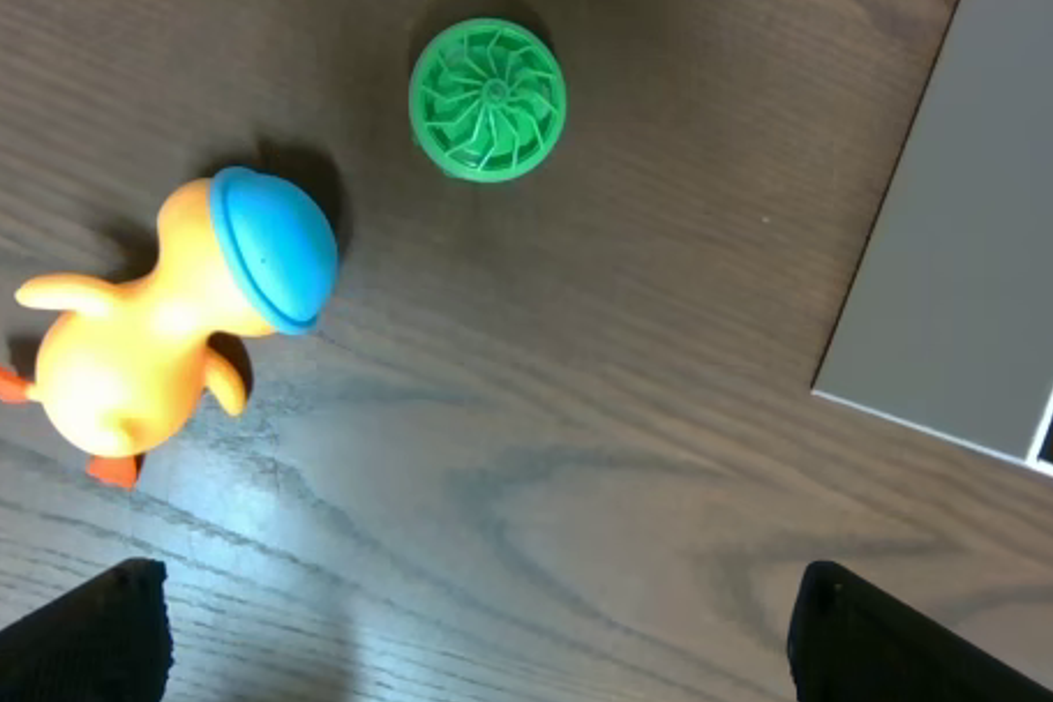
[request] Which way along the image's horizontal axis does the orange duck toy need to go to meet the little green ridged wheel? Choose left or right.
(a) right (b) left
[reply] (a) right
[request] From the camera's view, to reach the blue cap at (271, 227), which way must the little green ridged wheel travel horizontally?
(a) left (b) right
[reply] (a) left
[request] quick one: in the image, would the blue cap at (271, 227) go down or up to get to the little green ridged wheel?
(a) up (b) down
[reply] (a) up
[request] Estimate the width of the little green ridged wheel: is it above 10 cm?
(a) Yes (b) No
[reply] (b) No
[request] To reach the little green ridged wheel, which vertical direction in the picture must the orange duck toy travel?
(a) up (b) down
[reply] (a) up
